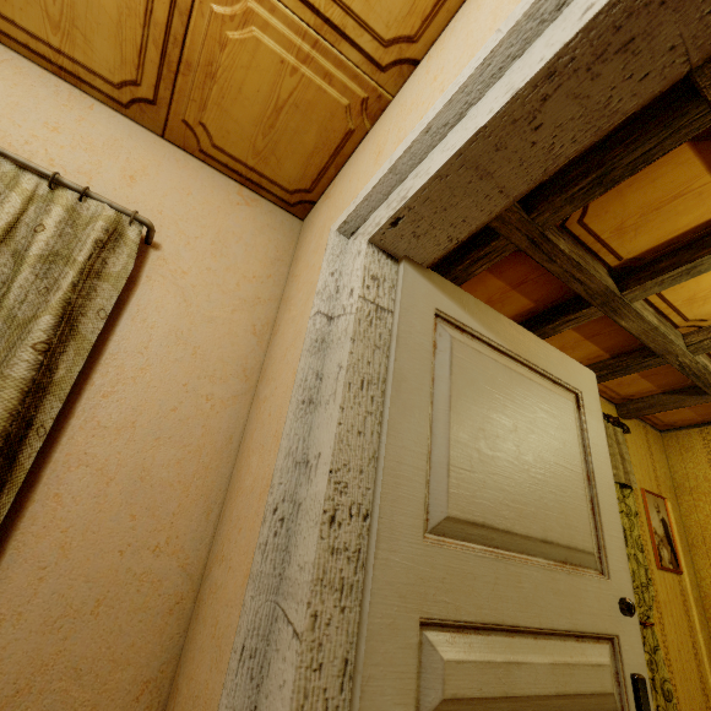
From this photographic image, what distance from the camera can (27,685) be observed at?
3.57ft

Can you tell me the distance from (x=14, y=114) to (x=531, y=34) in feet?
6.27

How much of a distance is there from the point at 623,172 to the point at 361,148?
112 cm

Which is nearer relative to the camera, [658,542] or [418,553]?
[418,553]

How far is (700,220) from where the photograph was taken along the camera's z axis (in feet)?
6.22

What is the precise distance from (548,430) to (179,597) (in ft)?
4.60

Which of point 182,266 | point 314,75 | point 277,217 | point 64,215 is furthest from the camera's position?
point 277,217

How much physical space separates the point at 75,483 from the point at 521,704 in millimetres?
1431

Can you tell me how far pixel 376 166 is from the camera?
1476 mm

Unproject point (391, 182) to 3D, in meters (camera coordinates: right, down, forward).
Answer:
(0.11, -0.52, 1.19)

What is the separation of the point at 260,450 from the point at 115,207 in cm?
110

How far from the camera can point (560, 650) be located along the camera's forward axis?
3.48ft

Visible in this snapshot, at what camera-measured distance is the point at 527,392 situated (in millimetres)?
1388

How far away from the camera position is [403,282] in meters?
1.22

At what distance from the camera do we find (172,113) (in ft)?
5.99

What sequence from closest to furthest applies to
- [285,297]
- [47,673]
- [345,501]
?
[345,501] < [47,673] < [285,297]

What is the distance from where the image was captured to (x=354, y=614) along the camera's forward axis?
81cm

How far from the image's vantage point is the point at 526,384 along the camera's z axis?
4.60 feet

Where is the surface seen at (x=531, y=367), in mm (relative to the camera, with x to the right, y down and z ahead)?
(675, 46, 1482)

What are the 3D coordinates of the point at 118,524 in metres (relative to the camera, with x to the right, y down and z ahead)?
(-0.79, 0.56, 1.32)

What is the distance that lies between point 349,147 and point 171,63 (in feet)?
2.59

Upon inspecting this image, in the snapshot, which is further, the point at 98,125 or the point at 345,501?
the point at 98,125
